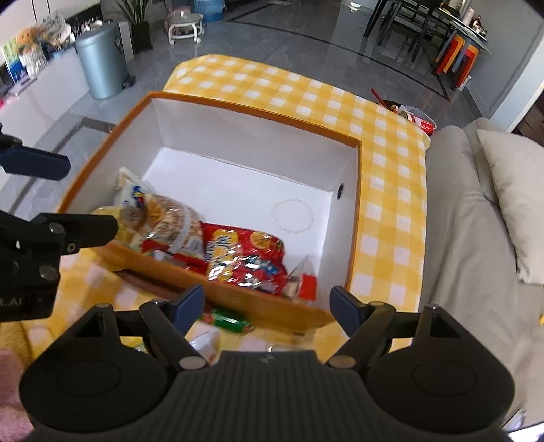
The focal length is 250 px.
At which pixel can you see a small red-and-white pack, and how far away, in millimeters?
(304,284), 259 millimeters

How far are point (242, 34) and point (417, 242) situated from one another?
197.4cm

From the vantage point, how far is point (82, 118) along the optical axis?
95.8cm

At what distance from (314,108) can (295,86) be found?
8.4 centimetres

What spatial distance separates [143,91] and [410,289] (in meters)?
1.398

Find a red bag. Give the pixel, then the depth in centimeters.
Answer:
(245, 255), 29.2 centimeters

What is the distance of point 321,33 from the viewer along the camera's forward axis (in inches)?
69.66

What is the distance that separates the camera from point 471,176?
515mm

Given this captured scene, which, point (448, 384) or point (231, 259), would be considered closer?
point (448, 384)

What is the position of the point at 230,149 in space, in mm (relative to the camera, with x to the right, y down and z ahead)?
(-57, -117, 358)

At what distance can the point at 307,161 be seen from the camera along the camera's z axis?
33.9cm

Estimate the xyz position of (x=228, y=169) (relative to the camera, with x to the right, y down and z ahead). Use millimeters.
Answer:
(-62, -91, 380)

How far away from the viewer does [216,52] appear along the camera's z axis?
4.411 ft

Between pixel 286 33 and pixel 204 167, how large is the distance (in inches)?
78.18

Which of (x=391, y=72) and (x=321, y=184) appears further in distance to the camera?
(x=391, y=72)

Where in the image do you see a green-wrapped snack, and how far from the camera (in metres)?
[225,320], 0.263 metres

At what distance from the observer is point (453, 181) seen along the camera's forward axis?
54.1 cm

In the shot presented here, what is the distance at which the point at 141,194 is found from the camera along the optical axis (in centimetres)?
27.4

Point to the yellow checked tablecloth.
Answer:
[390, 169]

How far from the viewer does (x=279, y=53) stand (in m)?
1.427

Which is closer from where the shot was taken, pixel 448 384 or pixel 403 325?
pixel 448 384

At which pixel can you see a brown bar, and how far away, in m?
(149, 284), 0.252 m
